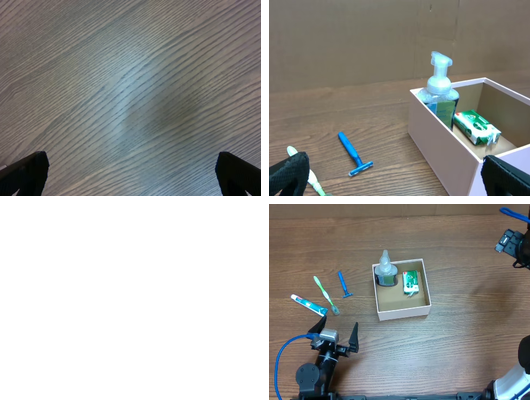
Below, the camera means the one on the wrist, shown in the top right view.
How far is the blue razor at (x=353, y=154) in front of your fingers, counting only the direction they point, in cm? 16.3
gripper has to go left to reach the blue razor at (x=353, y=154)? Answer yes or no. Yes
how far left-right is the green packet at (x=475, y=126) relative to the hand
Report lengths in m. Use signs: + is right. +0.162
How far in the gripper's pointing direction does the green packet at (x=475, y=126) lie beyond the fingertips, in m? 0.229
